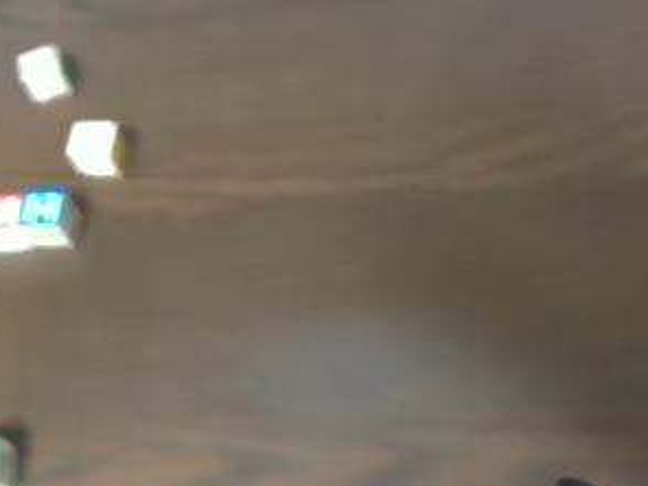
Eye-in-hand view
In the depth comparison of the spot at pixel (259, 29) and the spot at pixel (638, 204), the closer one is the spot at pixel (638, 204).
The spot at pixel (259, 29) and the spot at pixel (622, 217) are 30.3 cm apart.
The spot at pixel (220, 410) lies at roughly 42.3 cm from the camera.
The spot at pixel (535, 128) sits 51.5 cm from the camera.
